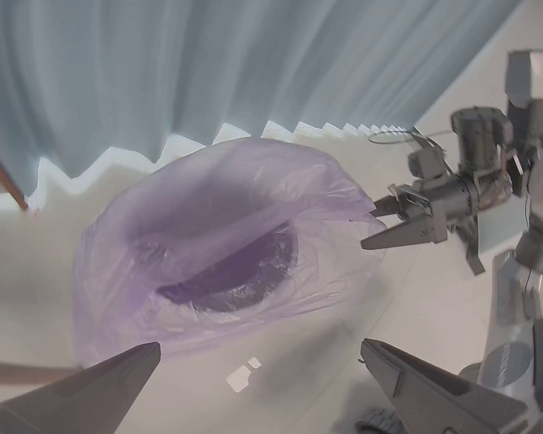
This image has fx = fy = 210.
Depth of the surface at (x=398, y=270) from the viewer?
Roughly 725mm.

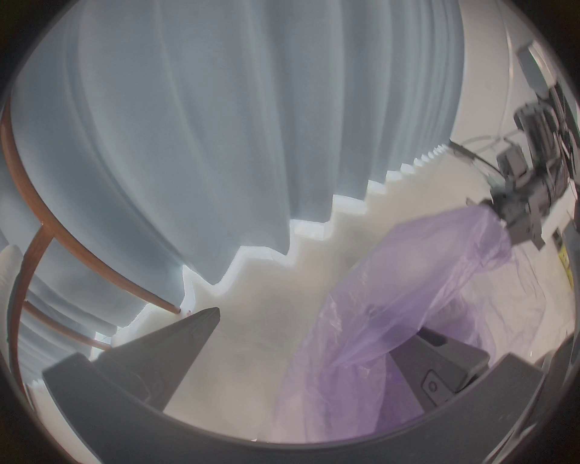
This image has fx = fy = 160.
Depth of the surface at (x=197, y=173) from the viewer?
Roughly 276mm.

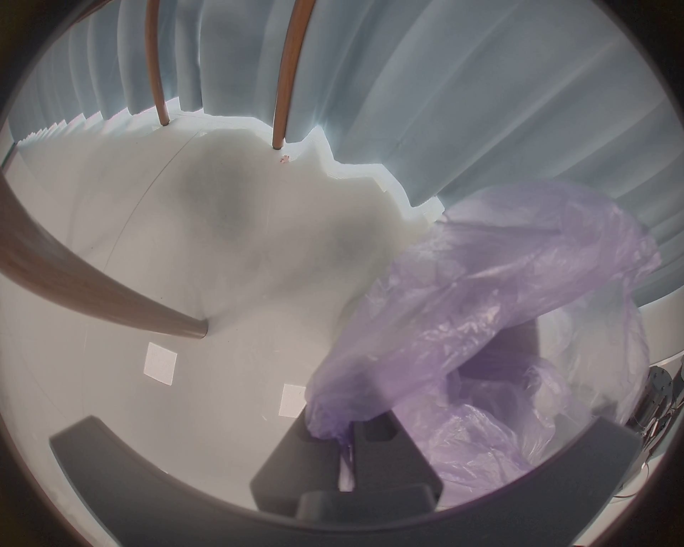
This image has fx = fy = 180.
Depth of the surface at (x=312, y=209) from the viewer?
Roughly 373mm.

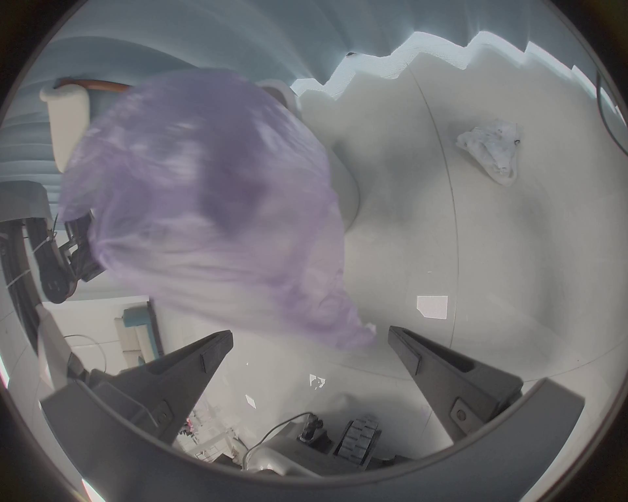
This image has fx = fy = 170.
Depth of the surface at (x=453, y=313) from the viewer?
Roughly 235mm.

